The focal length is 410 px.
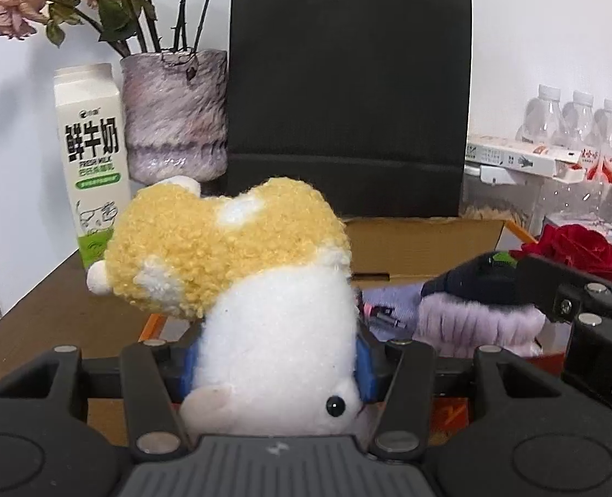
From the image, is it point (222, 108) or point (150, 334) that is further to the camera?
point (222, 108)

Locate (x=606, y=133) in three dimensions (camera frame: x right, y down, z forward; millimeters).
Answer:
(442, -157, 459)

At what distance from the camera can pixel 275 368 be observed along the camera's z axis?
10.6 centimetres

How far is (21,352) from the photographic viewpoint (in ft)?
0.961

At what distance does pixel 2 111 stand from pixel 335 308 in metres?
0.694

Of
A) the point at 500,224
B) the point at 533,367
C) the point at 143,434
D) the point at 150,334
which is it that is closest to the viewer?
the point at 143,434

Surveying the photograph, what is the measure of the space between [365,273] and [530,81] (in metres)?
0.356

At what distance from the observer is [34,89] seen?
504 mm

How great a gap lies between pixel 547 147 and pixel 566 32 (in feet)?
0.658

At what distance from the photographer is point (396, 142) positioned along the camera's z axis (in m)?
0.408

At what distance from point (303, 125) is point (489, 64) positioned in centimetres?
28.1

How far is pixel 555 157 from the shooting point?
372 millimetres

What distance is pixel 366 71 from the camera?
0.382 metres

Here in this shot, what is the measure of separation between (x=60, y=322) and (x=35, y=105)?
1.294 ft

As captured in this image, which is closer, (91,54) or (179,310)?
(179,310)

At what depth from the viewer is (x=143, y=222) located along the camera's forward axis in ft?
0.480

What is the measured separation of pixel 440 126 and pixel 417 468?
39.2cm

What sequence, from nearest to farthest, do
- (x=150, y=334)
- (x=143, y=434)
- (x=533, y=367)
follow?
(x=143, y=434) → (x=533, y=367) → (x=150, y=334)

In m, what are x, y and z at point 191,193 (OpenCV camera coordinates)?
(-0.045, -0.022, 0.156)

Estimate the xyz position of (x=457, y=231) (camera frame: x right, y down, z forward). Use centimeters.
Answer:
(16.5, -1.7, 42.2)

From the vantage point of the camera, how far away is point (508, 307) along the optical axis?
0.266 m

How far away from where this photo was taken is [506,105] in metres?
0.487

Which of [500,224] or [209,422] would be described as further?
[500,224]
